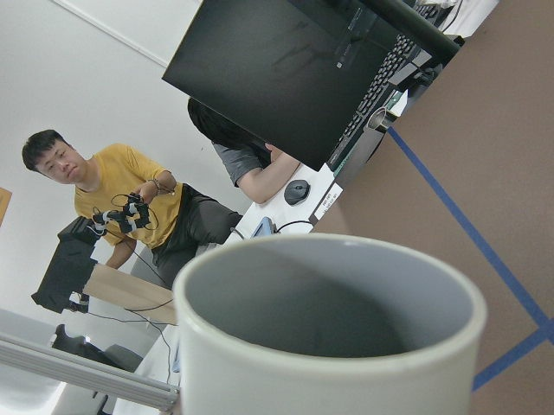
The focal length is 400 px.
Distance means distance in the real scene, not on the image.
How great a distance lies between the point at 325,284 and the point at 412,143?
1.561 feet

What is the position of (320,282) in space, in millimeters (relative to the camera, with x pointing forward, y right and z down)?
(150, 16, 29)

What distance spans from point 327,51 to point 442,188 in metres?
0.333

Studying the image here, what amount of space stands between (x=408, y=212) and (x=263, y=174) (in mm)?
819

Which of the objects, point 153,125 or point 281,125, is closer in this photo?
point 281,125

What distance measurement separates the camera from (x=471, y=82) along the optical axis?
0.523 meters

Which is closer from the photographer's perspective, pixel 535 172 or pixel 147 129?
pixel 535 172

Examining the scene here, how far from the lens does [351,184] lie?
2.222ft

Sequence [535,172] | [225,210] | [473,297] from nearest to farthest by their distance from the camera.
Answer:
[473,297]
[535,172]
[225,210]

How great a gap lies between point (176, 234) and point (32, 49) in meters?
1.384

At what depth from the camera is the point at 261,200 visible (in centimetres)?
133.0

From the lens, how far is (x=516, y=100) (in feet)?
1.444

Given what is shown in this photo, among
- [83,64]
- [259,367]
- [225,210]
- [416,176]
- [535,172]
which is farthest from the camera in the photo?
[83,64]

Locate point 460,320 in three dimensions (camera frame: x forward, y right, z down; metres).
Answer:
(0.112, 0.051, 0.032)

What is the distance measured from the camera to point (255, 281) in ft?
0.479

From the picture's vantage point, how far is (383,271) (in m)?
0.139

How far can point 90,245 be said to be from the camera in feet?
4.808

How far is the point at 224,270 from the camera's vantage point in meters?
0.137

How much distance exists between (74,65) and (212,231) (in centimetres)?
137.4

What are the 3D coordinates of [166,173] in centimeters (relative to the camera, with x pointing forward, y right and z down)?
(200.2, -55.7, -16.5)

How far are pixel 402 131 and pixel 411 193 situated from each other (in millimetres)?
129

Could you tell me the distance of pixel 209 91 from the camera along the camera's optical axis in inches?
25.21

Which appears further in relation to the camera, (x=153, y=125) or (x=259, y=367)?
(x=153, y=125)
